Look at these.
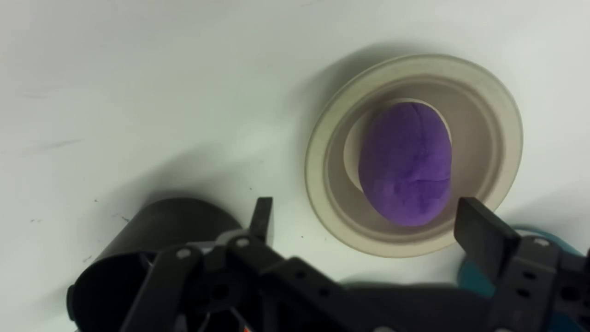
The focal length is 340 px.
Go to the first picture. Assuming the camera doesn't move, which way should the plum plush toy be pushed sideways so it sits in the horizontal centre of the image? Left
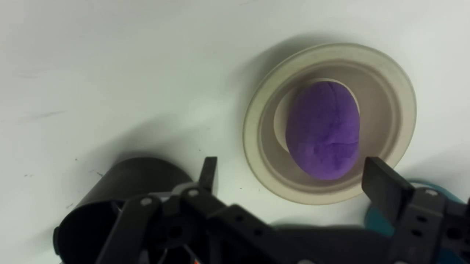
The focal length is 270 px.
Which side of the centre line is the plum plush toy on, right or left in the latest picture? Right
